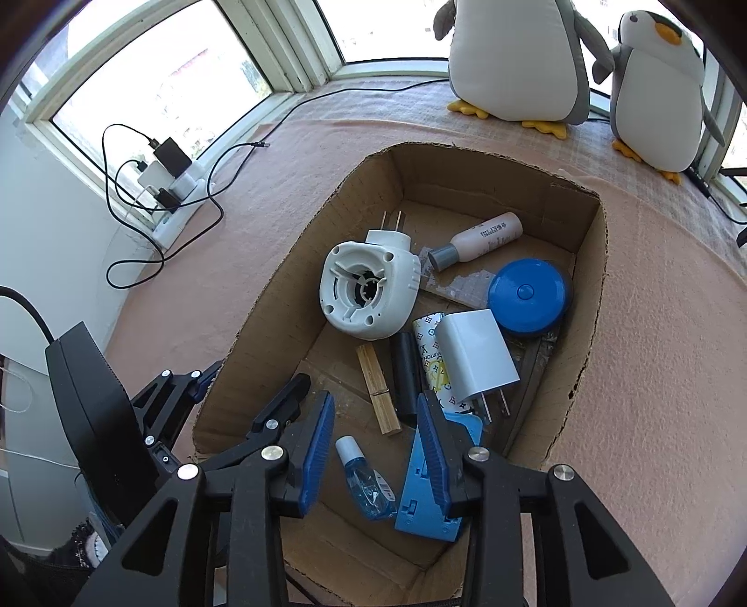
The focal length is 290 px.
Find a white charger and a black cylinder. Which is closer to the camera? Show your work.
White charger: at (476, 355), depth ~ 14.3 cm
Black cylinder: at (405, 374), depth ~ 16.9 cm
Compare the depths: 14.3 < 16.9
Answer: white charger
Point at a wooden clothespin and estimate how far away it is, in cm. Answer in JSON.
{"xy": [378, 392], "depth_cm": 16.8}
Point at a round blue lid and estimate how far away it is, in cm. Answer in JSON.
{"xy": [528, 292], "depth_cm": 15.2}
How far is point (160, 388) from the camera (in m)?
0.16
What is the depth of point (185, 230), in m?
0.35
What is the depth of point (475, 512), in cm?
6.2
